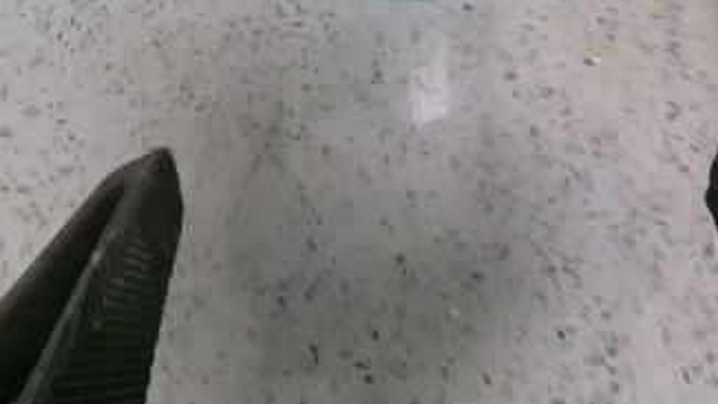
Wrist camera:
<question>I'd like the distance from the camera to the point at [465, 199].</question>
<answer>about 0.241 meters</answer>
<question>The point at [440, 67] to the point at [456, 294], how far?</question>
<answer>about 0.082 meters</answer>
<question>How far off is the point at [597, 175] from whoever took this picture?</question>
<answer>about 0.239 meters</answer>
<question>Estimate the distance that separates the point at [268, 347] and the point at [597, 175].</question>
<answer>about 0.124 meters</answer>
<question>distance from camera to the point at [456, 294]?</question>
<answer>about 0.233 meters</answer>
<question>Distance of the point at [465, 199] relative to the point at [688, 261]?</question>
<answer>about 0.075 meters</answer>
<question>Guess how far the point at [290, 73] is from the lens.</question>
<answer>about 0.260 meters</answer>
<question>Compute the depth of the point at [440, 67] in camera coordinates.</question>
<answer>about 0.254 meters</answer>
